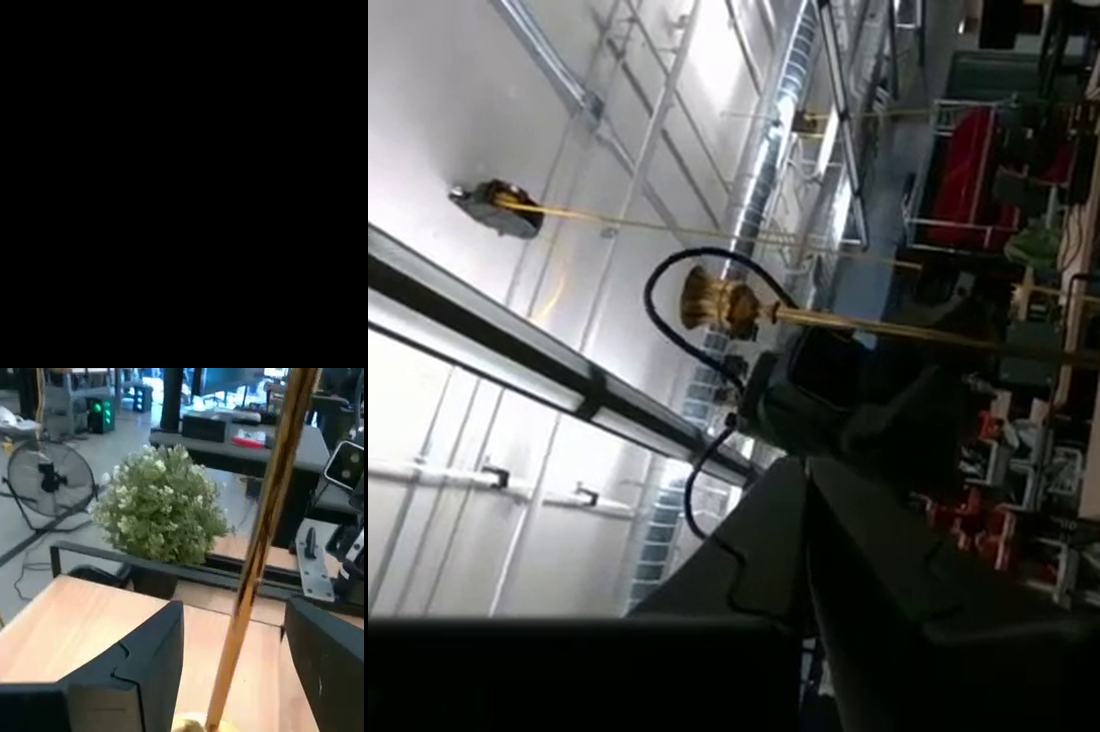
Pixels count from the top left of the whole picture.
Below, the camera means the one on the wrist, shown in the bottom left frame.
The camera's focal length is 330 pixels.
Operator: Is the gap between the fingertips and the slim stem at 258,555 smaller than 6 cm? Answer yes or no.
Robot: yes
